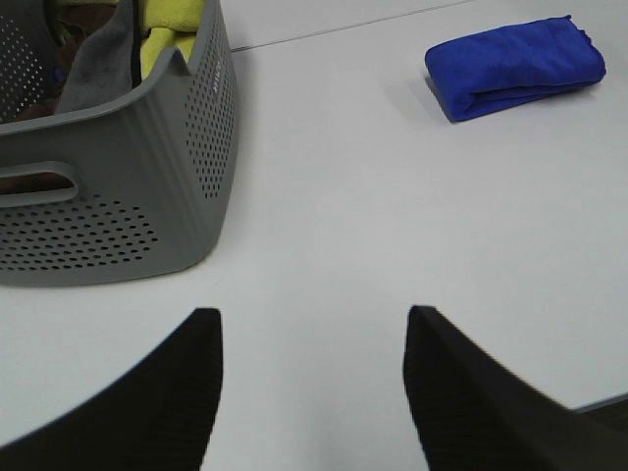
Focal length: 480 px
### what depth is the grey basket at x=148, y=196 at
Use inches. No need to be exact. Number only.
14

### Which is farther from the spot the photo was taken from, the spot at pixel x=278, y=64 or the spot at pixel x=537, y=237?
spot at pixel x=278, y=64

### So how far is the spot at pixel x=278, y=64 from the grey basket at x=148, y=196? Use inches. No need to be exact. Number only.
14

### What depth would a depth sensor at the camera report for the spot at pixel x=122, y=257? Use inches. No need to be exact. Number only.
17

